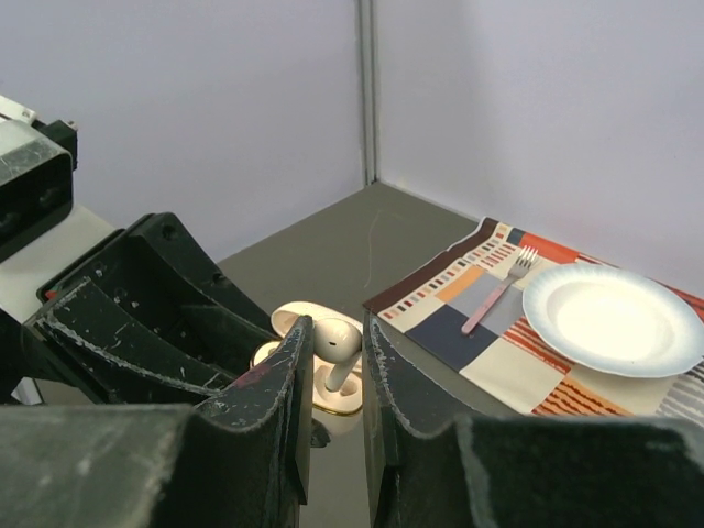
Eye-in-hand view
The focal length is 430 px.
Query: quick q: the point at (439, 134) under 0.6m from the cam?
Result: No.
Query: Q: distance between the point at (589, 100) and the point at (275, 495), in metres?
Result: Somewhere around 0.696m.
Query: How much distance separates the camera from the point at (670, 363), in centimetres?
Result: The point at (670, 363) sits about 47.9cm away.
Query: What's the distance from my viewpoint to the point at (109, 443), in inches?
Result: About 1.3in from the camera.
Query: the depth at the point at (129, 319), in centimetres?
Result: Estimated at 17.6cm.
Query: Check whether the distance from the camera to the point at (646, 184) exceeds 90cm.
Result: No.
